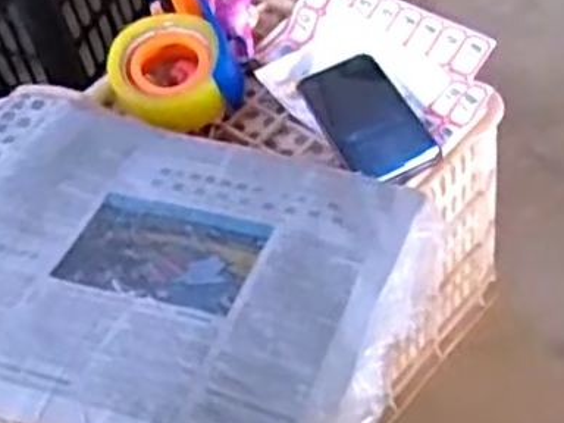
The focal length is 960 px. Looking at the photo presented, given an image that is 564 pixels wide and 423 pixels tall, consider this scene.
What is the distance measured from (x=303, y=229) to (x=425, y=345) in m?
0.31

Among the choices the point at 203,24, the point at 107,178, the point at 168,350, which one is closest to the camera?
the point at 168,350

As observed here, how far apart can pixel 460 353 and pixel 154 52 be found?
422 mm

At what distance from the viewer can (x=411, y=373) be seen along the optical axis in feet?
3.06

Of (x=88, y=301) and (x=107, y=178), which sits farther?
(x=107, y=178)

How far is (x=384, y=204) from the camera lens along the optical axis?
707 mm

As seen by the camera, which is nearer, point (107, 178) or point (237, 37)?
point (107, 178)

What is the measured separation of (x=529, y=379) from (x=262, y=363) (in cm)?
42.6

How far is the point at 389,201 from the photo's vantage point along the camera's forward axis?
710 millimetres

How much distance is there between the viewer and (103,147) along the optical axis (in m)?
0.77

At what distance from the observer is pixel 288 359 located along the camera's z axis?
0.62m

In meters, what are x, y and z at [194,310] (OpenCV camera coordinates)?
(-0.058, 0.066, 0.643)

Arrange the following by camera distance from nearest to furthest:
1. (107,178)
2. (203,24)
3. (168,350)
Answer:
(168,350) < (107,178) < (203,24)

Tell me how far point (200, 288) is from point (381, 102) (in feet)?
0.84

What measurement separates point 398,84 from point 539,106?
44.1 centimetres

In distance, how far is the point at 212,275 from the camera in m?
0.66

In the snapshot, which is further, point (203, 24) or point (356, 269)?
point (203, 24)

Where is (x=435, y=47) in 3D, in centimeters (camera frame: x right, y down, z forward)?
(13.4, -14.3, 83.5)

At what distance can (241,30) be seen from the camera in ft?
2.95

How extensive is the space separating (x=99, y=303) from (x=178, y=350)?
0.07 metres

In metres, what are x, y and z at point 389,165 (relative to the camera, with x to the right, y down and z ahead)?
(0.088, -0.037, 0.775)

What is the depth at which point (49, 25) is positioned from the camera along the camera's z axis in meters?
1.07

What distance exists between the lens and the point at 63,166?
75.3 cm
